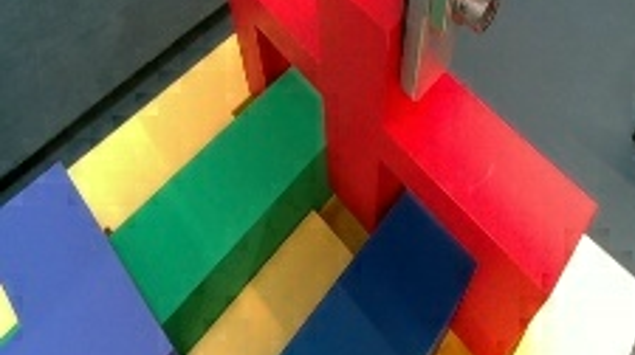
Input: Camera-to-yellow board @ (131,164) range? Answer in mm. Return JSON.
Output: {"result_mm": 216}
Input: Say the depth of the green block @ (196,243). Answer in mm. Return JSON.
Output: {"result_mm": 167}
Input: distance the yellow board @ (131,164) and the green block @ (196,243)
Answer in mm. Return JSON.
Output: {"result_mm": 72}
